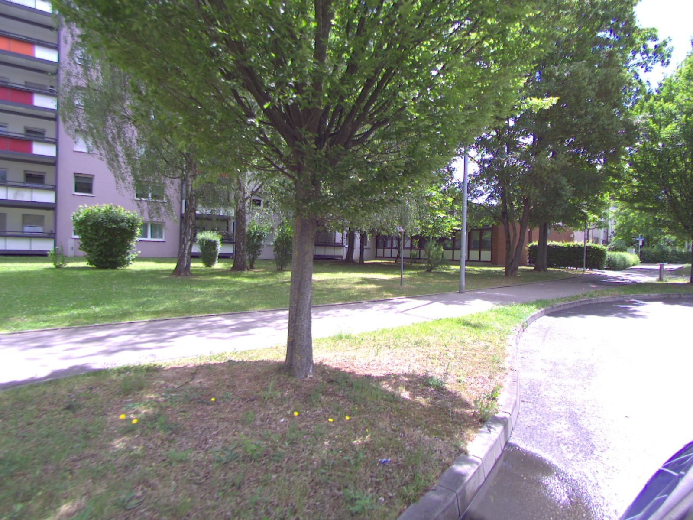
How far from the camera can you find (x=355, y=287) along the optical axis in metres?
13.8

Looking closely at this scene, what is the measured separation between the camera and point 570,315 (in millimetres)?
10679

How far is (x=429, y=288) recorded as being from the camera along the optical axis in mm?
14199

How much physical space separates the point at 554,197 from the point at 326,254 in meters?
22.3

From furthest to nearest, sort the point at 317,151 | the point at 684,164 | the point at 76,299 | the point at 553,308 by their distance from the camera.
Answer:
the point at 684,164 > the point at 553,308 > the point at 76,299 > the point at 317,151

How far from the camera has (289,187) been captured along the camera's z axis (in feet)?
12.4

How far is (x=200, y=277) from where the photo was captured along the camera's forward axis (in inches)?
610

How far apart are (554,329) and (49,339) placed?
8938 millimetres

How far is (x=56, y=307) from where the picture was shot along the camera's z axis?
855 centimetres

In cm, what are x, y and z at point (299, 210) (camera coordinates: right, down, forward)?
(-43, -44, 393)

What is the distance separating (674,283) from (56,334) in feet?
71.1

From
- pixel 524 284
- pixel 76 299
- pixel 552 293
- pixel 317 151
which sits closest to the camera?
pixel 317 151

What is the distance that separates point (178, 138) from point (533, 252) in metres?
31.3

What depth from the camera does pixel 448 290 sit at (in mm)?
14142

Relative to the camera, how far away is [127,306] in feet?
29.3

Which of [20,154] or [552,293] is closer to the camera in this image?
[552,293]

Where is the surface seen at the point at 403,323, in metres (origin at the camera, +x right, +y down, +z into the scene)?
(1.06, 1.15, 8.18)

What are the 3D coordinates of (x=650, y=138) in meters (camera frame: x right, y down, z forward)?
(13.43, -5.16, 19.54)

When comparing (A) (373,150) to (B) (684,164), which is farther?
(B) (684,164)

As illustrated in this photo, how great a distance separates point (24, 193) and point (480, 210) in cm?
2575

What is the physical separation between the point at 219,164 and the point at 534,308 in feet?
28.8

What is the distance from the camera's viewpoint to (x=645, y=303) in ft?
42.8

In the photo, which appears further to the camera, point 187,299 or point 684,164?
point 684,164
